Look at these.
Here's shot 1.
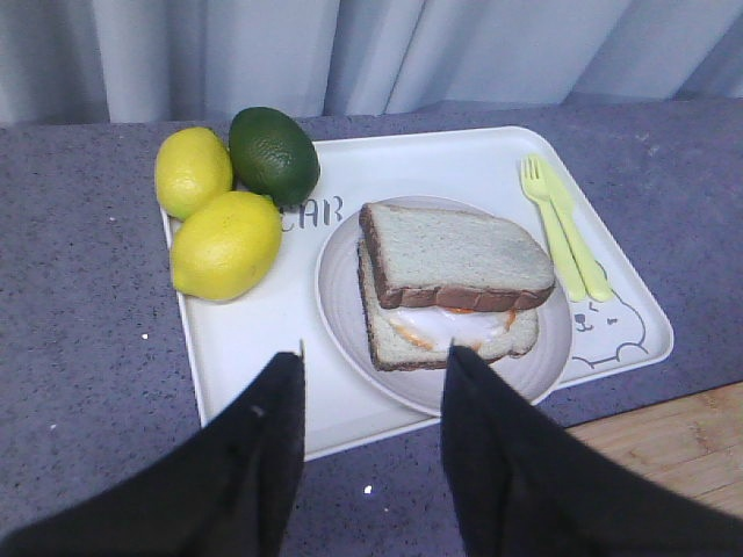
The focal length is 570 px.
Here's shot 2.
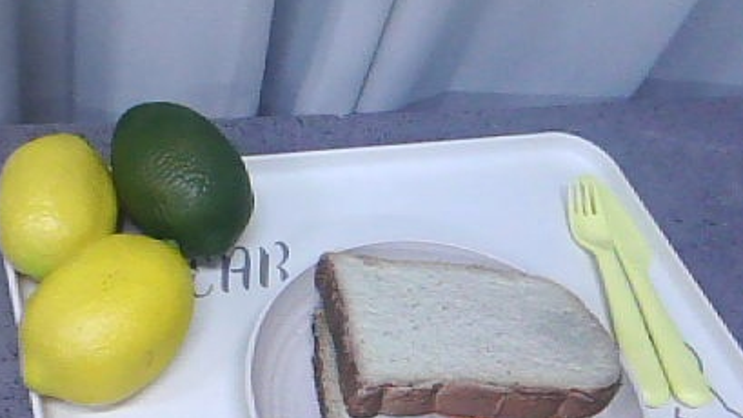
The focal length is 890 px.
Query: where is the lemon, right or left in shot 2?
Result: left
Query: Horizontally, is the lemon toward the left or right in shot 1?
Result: left
